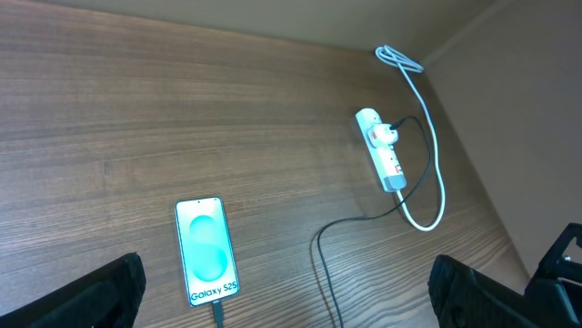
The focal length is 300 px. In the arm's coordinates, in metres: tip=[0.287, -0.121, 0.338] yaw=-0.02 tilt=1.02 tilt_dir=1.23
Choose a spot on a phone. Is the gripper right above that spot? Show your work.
Phone: pixel (211, 277)
Spot straight below the gripper: (162, 306)
Error right in the picture: about 0.056 m
Error up in the picture: about 0.039 m
Picture right, in the arm's axes = (cos(yaw), sin(yaw)) = (cos(-0.02), sin(-0.02)) = (1.000, -0.020)
Picture up, in the arm's axes = (-sin(yaw), cos(yaw)) = (0.020, 1.000)
Move = error right * picture right + error up * picture up = 0.056 * (1.000, -0.020) + 0.039 * (0.020, 1.000) = (0.057, 0.038) m
New position = tip + move = (0.287, -0.121) + (0.057, 0.038) = (0.344, -0.083) m
Distance to move = sqrt(0.057^2 + 0.038^2) = 0.069 m
Lined up (within 0.02 m)? 0.069 >= 0.02, so no
